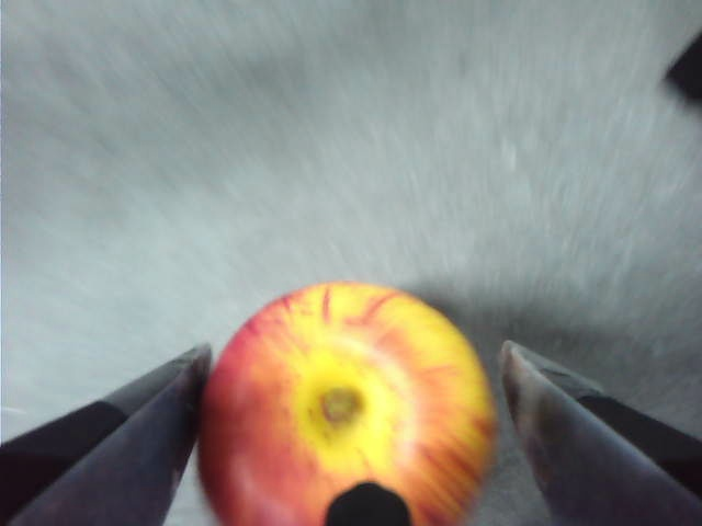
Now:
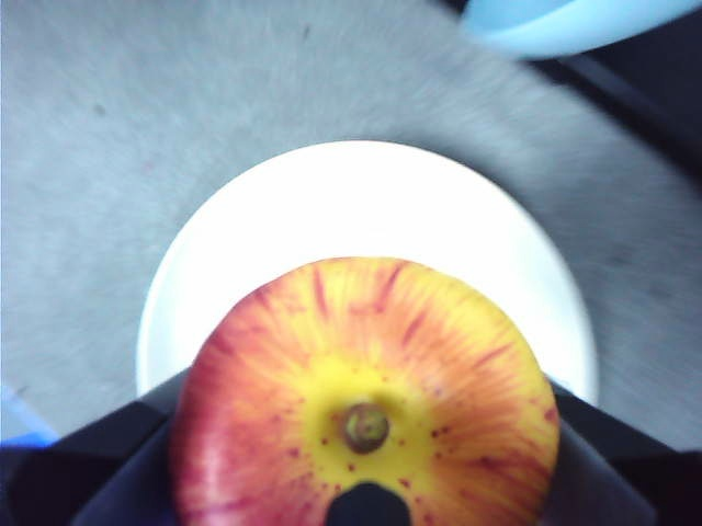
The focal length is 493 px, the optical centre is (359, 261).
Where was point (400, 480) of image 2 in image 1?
moved
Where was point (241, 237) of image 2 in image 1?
out of view
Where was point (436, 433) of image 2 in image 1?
moved
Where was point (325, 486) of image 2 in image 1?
moved
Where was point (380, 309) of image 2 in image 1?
moved
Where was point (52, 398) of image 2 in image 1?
out of view
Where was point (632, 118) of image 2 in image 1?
out of view
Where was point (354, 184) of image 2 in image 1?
out of view
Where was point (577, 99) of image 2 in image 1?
out of view
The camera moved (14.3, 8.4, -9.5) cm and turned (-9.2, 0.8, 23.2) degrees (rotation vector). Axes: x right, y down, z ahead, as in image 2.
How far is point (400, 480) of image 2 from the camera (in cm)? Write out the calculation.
Match in image 1: it moved, so can't triangulate
Depth by eye ≈ 8.1 cm
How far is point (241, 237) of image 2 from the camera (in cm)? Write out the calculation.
Match in image 1: out of view, so can't triangulate
Depth by eye ≈ 24.7 cm
